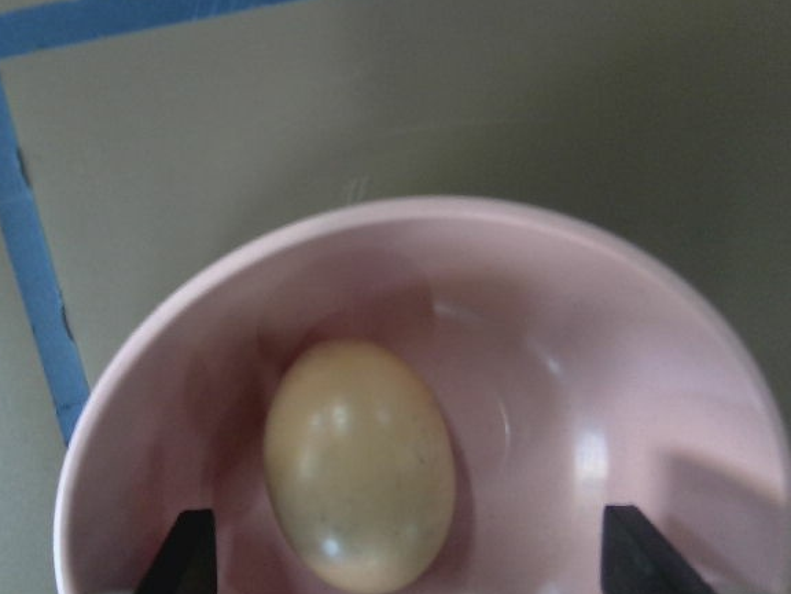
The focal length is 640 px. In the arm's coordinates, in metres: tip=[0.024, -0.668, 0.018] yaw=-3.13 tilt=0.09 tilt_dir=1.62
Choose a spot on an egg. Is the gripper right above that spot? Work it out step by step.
Egg: pixel (359, 465)
Going straight down, the gripper lands at: (404, 523)
Gap right in the image ~ -0.012 m
Gap up in the image ~ 0.023 m
Image right, in the arm's axes = (cos(yaw), sin(yaw)) = (cos(-3.13), sin(-3.13)) = (-1.000, -0.012)
Image up, in the arm's axes = (-sin(yaw), cos(yaw)) = (0.012, -1.000)
Move = gap right * image right + gap up * image up = -0.012 * (-1.000, -0.012) + 0.023 * (0.012, -1.000) = (0.012, -0.023) m
Target = tip + move = (0.024, -0.668) + (0.012, -0.023) = (0.036, -0.691) m
Length of the move = sqrt(0.012**2 + (-0.023)**2) = 0.026 m
Lined up (within 0.02 m)? 0.026 >= 0.02, so no
